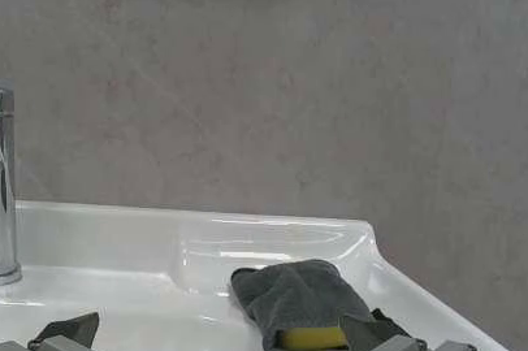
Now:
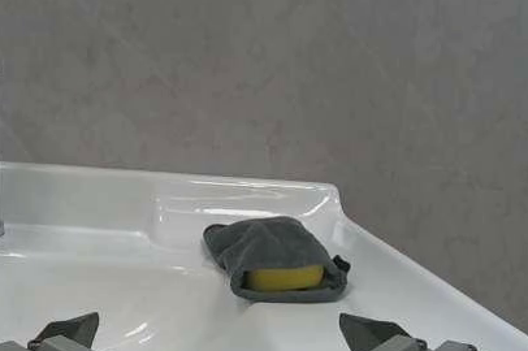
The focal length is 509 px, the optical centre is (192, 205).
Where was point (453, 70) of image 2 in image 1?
[496, 99]
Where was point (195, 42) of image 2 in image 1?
[221, 74]
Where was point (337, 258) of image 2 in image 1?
[377, 312]
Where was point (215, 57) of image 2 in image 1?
[242, 90]
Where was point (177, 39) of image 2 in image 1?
[202, 72]
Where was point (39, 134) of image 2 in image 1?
[58, 172]
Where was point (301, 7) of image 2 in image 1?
[332, 36]
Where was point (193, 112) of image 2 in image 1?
[218, 147]
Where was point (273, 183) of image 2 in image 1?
[304, 222]
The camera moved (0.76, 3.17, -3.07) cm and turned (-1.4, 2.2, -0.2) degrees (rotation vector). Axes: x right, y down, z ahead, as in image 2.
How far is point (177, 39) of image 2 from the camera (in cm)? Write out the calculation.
Match in image 1: (202, 72)
Lens distortion: small
Without the rotation = (202, 72) rotated by (1.4, -2.2, 0.2) degrees = (183, 59)
Parallax in y = 59 - 39 = 20 px
Pixels from centre = 59 - 205 = -146 px
Depth = (focal length · move down - pixels from centre · move ahead) / parallax = (509 · 3.17 - (-146) · (-3.07)) / 20 = (1613.53 - 448.22) / 20 = 1165.31 / 20 = 58.3 cm
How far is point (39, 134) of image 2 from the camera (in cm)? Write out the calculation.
Match in image 1: (58, 172)
Lens distortion: small
Without the rotation = (58, 172) rotated by (1.4, -2.2, 0.2) degrees = (37, 159)
Parallax in y = 159 - 134 = 25 px
Pixels from centre = 159 - 205 = -46 px
Depth = (focal length · move down - pixels from centre · move ahead) / parallax = (509 · 3.17 - (-46) · (-3.07)) / 25 = (1613.53 - 141.22) / 25 = 1472.31 / 25 = 58.9 cm
